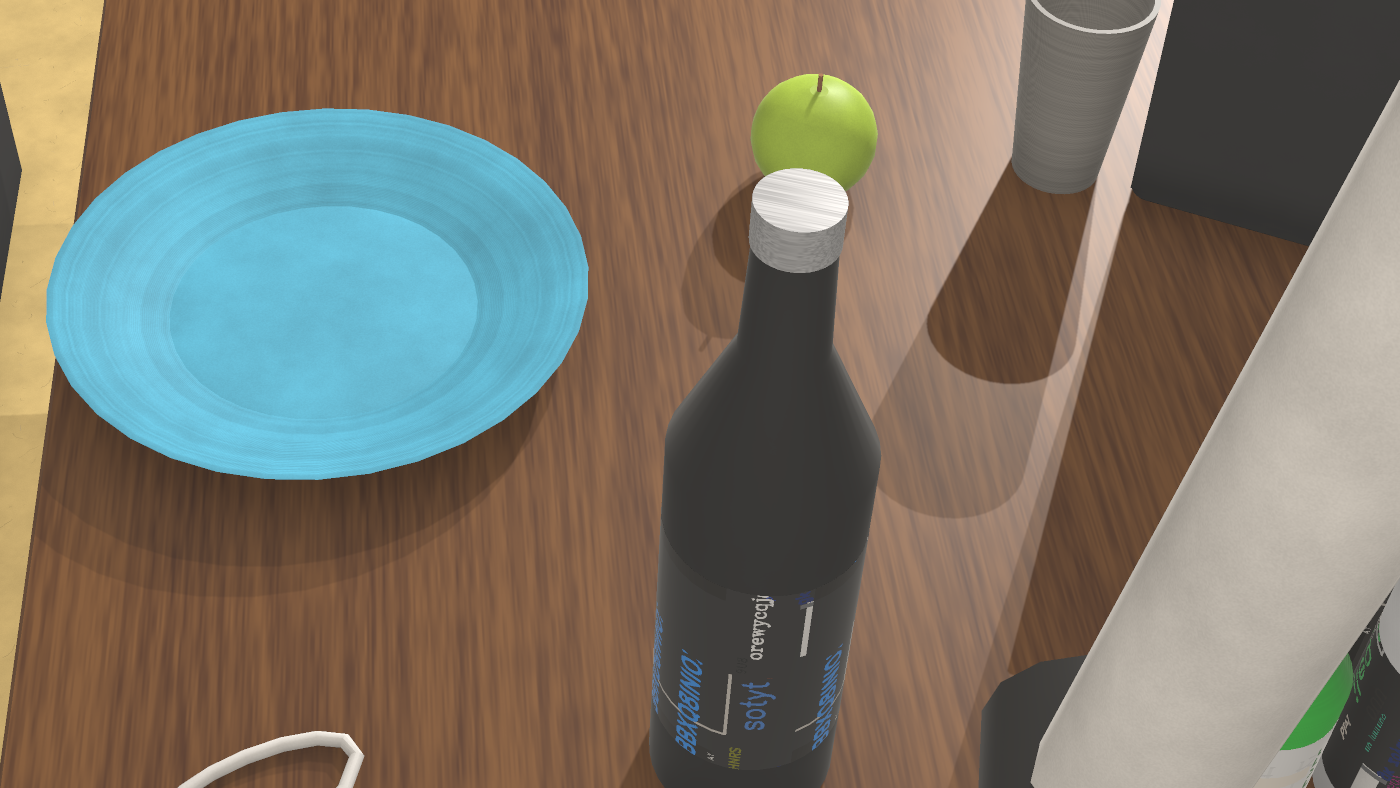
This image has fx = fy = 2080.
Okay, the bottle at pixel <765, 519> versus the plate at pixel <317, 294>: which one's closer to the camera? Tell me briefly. That would be the bottle.
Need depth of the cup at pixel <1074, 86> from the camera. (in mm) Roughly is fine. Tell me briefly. I'd say 1054 mm.
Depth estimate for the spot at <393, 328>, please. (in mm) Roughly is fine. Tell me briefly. 1016 mm from the camera.
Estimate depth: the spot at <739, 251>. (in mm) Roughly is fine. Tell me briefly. About 1072 mm from the camera.
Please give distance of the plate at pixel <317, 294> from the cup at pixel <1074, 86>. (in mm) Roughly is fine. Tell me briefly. 394 mm
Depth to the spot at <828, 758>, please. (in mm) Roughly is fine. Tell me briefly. 844 mm, roughly.
